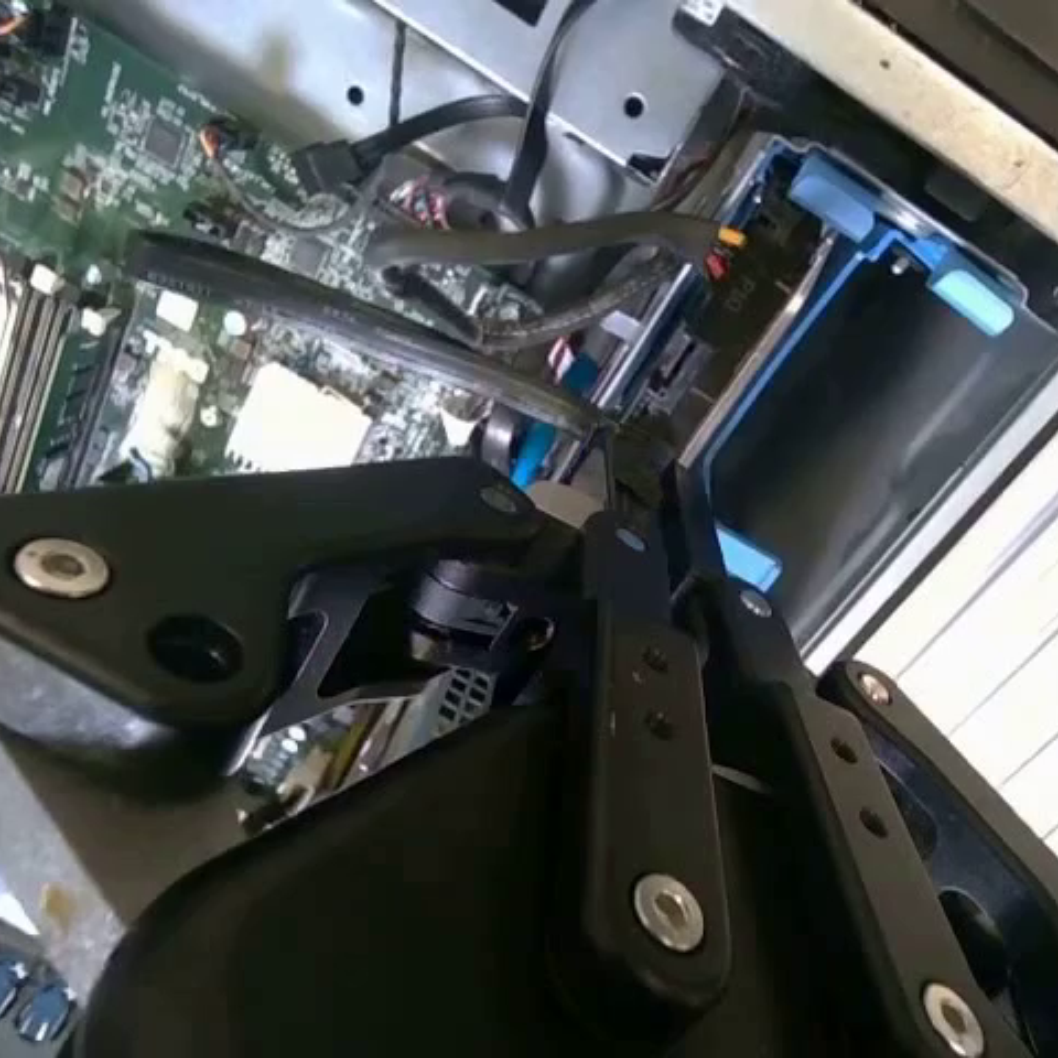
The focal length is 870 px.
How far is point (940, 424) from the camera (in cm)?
20.5
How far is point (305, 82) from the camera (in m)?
0.30
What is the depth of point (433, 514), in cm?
9.9
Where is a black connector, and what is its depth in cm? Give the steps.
Pixel: (329, 166)
Edge pixels: (297, 177), (353, 156)
Apparent span = √((353 - 297)² + (177 - 156)²) = 60 px
Real span ≈ 1.8 cm
Distance = focal length · real span / apparent span = 870 · 1.8 / 60 = 26.1 cm
